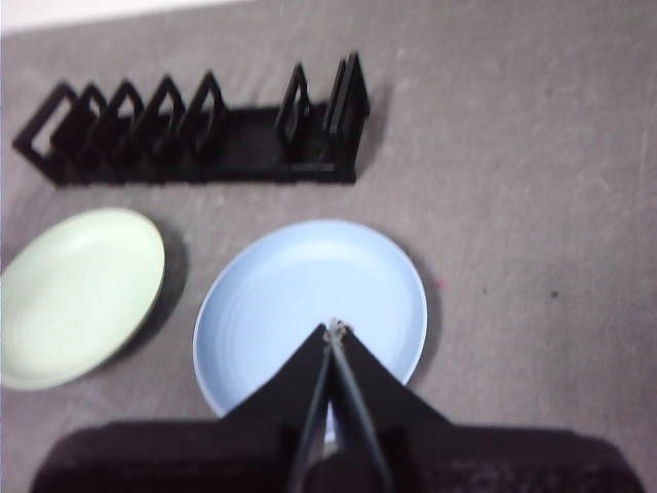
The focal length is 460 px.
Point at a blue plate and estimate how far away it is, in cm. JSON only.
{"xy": [308, 298], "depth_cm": 42.3}
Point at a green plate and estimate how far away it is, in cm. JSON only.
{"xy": [76, 294], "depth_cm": 48.7}
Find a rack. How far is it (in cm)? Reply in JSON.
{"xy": [200, 129], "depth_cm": 55.0}
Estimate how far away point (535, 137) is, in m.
0.46
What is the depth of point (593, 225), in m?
0.39
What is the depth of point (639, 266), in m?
0.37
